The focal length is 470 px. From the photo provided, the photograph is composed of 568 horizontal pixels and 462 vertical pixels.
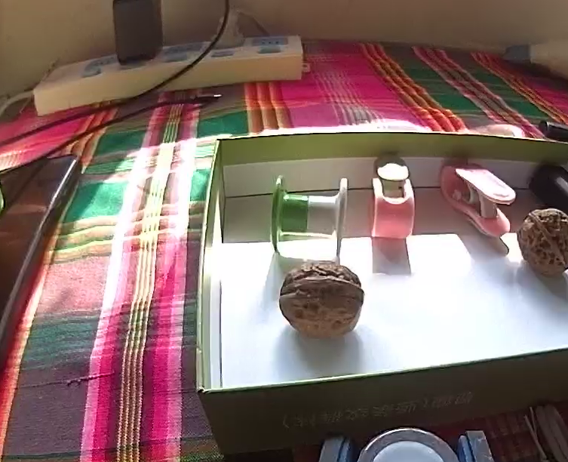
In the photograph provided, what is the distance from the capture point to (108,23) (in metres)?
0.47

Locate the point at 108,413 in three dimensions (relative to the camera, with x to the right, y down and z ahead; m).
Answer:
(-0.066, 0.060, 0.150)

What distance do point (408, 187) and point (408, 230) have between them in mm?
22

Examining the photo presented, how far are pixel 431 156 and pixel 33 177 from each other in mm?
238

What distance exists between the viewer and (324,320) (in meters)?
0.16

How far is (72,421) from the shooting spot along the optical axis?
0.486ft

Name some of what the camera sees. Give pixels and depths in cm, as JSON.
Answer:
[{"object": "shallow green cardboard tray", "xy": [330, 411], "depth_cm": 12.2}]

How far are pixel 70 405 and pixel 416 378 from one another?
4.96 inches

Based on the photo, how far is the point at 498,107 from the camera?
37.5cm

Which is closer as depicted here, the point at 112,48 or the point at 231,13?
the point at 231,13

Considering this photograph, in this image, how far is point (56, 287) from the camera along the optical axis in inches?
8.08

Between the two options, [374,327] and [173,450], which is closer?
[173,450]

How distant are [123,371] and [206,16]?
0.44 m

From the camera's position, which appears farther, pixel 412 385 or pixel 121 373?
pixel 121 373

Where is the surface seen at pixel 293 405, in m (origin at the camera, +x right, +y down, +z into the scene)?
(0.001, 0.046, 0.118)

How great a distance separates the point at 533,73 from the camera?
475mm

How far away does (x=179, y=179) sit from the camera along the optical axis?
0.879 ft

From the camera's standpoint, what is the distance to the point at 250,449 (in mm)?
131
